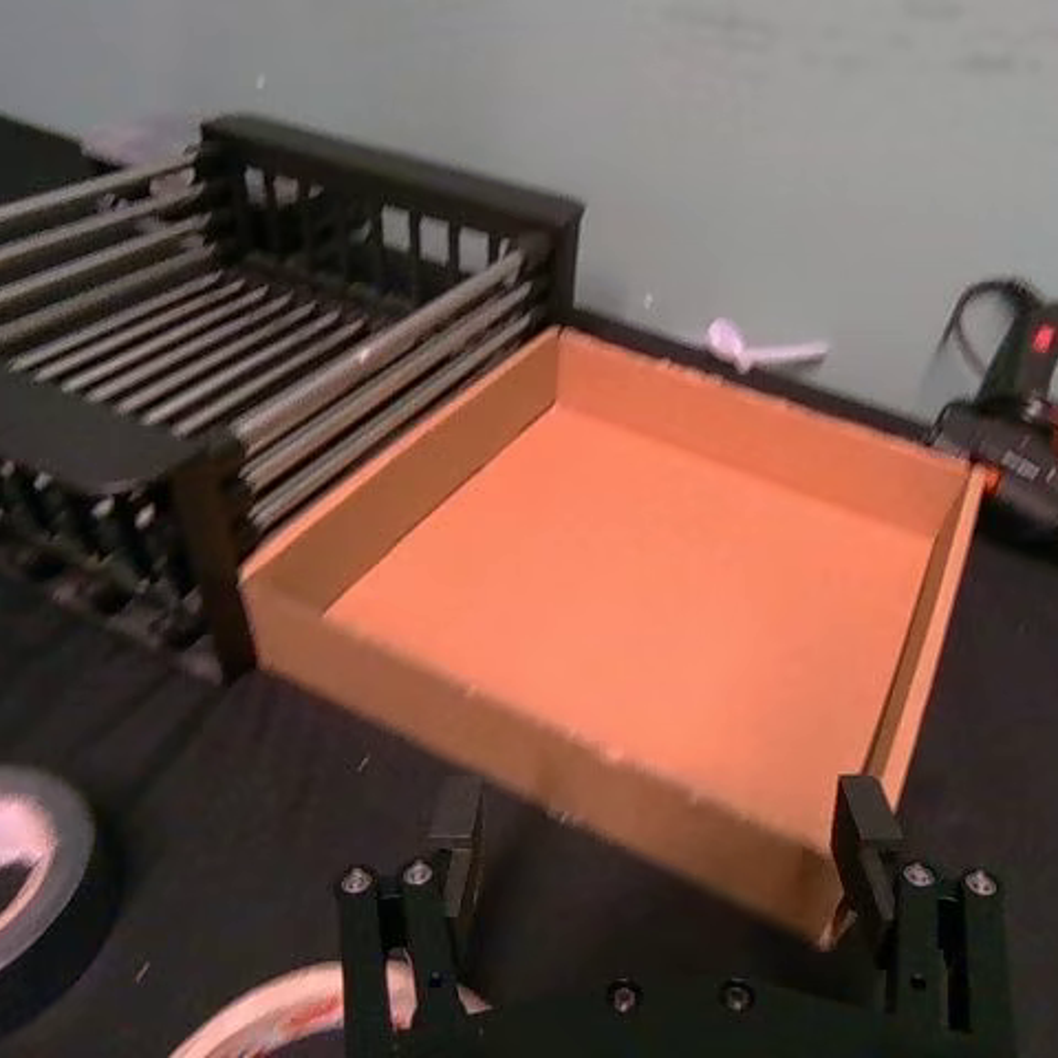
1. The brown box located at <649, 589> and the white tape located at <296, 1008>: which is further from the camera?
The brown box is more distant.
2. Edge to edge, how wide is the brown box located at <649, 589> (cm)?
It's about 20.2 cm across.
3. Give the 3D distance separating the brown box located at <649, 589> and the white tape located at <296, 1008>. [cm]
18.1 cm
